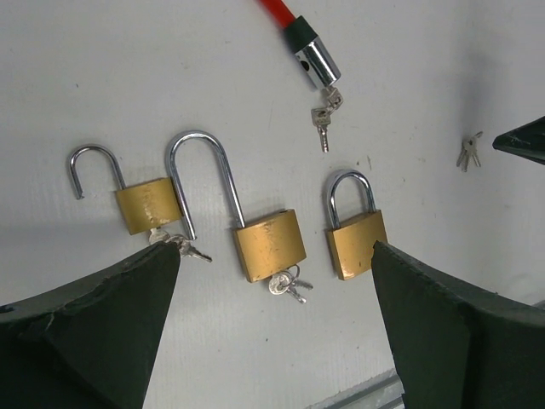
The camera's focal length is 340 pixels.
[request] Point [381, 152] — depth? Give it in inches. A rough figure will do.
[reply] 14in.
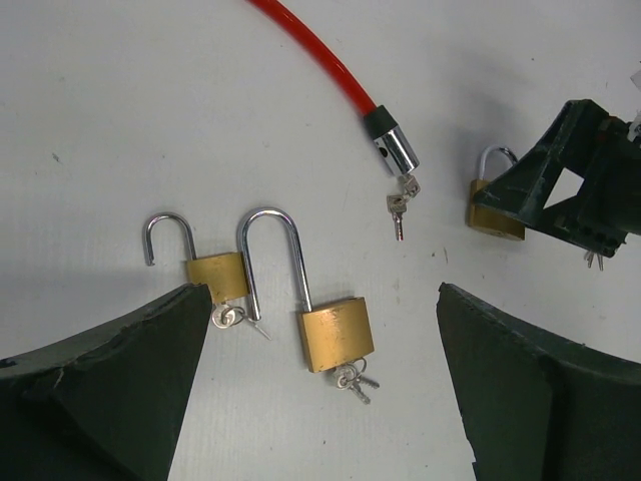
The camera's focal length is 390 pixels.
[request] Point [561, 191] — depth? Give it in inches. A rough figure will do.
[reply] 19in.
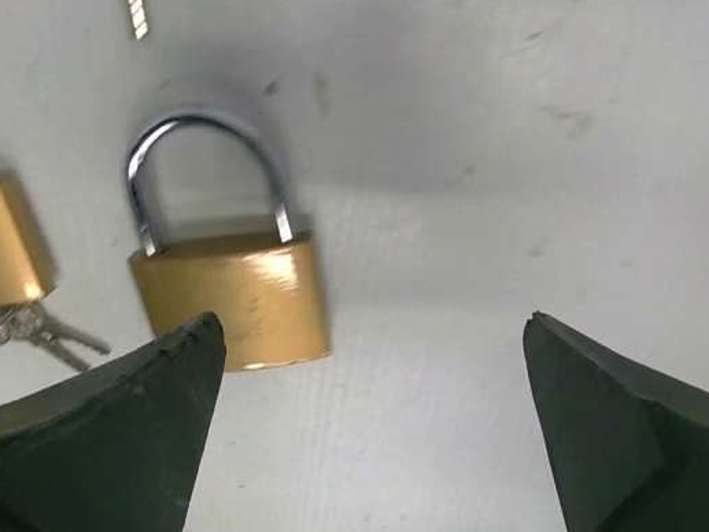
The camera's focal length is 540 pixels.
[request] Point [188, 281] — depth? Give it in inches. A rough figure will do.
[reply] 8in.
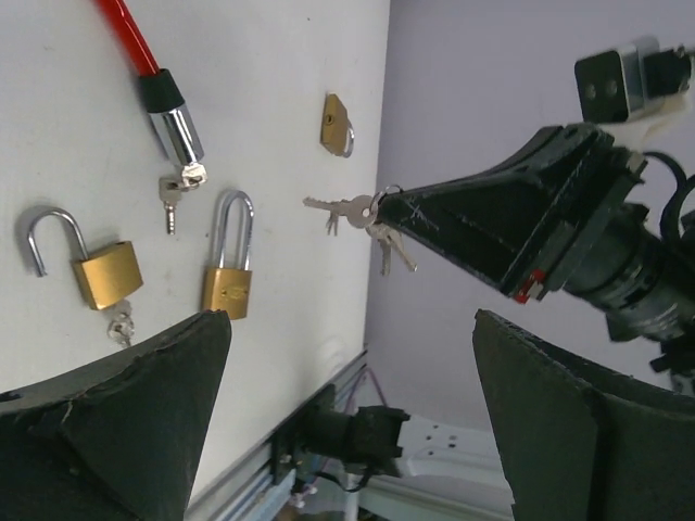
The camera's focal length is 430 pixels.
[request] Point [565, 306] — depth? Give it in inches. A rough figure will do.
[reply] 30in.
